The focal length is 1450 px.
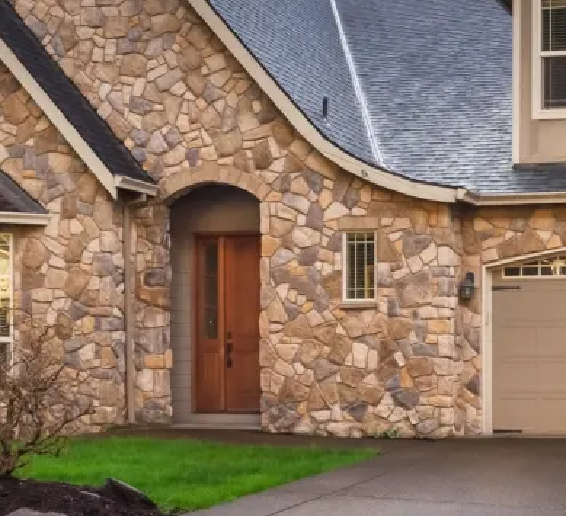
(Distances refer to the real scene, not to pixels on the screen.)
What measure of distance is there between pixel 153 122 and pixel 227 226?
165 centimetres

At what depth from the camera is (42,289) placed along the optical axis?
1734 centimetres

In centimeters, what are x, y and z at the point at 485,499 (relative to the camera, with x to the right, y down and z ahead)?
(168, 200, 1202)

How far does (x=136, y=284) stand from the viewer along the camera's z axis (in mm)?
17970

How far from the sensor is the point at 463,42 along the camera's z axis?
68.6 ft

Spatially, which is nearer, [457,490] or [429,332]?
[457,490]

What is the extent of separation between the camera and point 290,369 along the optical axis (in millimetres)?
17243

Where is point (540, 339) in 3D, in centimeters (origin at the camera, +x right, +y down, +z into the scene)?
(304, 96, 1710)

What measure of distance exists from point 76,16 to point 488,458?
25.5 feet

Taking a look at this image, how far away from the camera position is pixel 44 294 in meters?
17.3

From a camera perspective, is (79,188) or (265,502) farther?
(79,188)

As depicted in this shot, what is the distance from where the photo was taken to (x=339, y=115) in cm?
1885

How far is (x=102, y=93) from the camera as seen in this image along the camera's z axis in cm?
1821

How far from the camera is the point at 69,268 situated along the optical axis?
1728 centimetres

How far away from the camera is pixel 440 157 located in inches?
719

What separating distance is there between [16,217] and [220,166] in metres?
2.52

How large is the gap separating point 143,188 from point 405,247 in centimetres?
324

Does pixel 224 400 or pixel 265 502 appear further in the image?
pixel 224 400

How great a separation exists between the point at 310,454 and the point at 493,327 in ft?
11.0

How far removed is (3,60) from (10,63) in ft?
0.53

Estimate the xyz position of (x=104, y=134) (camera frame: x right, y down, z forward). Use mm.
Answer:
(-2202, -1521, 17818)
